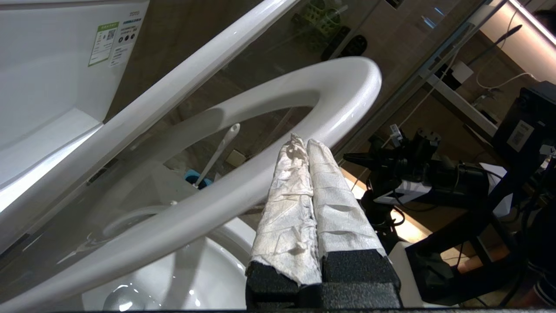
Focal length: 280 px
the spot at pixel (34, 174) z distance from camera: 41.5 cm
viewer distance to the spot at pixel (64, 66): 33.4 cm
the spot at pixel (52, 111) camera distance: 37.0 cm
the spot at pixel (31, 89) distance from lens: 30.7 cm
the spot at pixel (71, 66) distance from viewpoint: 34.6 cm
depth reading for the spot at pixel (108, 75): 44.5 cm
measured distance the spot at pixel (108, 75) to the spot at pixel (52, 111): 10.8 cm
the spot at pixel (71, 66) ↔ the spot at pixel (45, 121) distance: 8.9 cm
